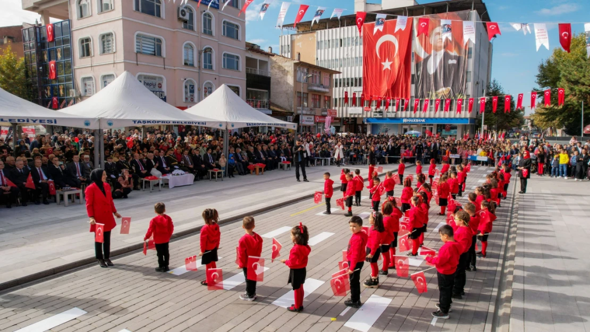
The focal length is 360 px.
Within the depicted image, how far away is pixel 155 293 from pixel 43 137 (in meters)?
15.4

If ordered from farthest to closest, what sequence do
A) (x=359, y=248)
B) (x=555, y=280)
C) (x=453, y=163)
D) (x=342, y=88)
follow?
1. (x=342, y=88)
2. (x=453, y=163)
3. (x=555, y=280)
4. (x=359, y=248)

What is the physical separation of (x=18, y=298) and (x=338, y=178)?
14720mm

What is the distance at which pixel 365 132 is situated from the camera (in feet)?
212

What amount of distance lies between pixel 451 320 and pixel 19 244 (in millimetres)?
8529

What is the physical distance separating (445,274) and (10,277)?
7.01m

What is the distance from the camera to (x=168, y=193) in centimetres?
1362

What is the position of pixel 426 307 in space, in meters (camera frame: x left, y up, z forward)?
(-2.03, -2.19, 5.49)

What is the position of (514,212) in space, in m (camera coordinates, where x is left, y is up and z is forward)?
(-7.50, -1.60, 12.14)

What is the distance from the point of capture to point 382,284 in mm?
6289

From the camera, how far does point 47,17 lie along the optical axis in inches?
1316

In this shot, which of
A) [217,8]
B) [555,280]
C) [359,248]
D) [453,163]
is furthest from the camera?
[217,8]

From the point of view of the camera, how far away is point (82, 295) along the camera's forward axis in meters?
5.65

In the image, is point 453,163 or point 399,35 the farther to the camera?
point 399,35

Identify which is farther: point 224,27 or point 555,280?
point 224,27

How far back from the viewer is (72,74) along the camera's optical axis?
3086cm

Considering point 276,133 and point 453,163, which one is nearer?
point 453,163

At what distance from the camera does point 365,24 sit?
33.8 meters

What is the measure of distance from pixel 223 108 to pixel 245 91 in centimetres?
1858

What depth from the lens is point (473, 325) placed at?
16.5ft

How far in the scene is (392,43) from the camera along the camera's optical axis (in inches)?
1451

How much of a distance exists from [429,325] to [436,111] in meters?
55.5

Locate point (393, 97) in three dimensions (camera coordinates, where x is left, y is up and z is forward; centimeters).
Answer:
(-1004, 702, 3641)
